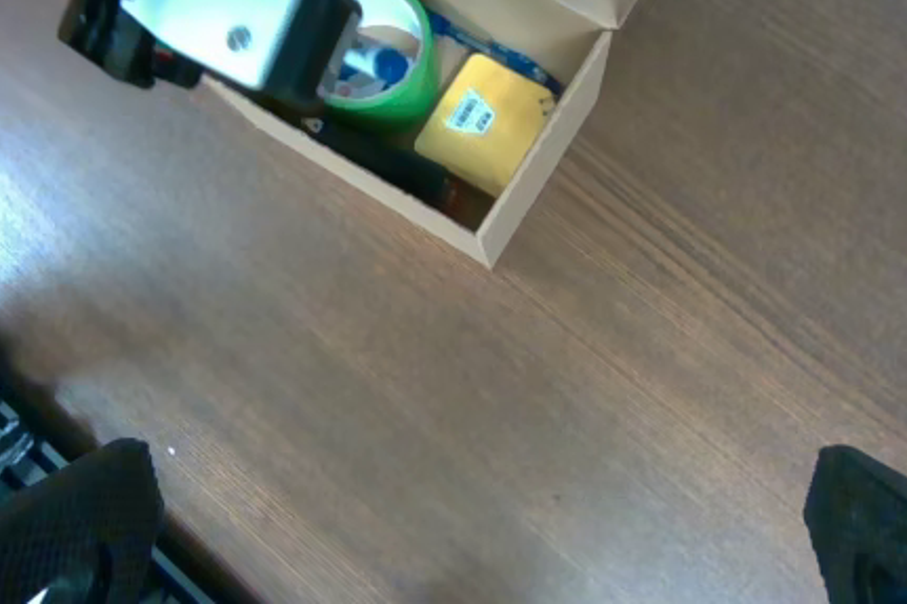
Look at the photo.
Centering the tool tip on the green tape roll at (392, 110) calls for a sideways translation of 61 mm to the left.
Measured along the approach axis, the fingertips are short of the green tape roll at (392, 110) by 345 mm.
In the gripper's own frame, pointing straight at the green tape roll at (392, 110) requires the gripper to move down.
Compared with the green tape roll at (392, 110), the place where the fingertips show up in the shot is lower.
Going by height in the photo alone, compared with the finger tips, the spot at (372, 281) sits higher.
